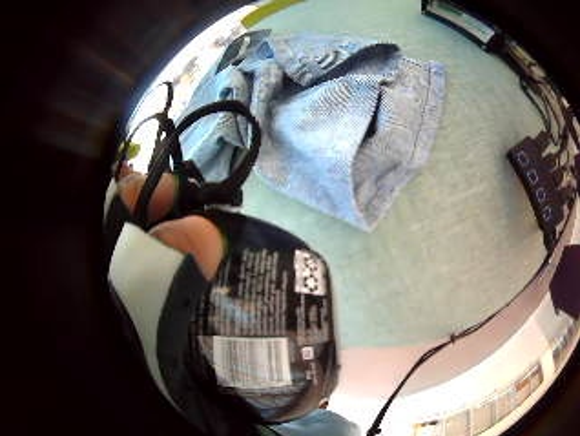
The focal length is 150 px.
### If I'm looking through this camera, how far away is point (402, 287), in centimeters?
10.4 centimeters

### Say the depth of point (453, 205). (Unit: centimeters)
6.7 centimeters

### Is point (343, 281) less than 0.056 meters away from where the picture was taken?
no

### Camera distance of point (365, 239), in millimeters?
116 millimeters

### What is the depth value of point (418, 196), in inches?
3.3 inches

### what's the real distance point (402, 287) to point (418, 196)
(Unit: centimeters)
9.0 centimeters

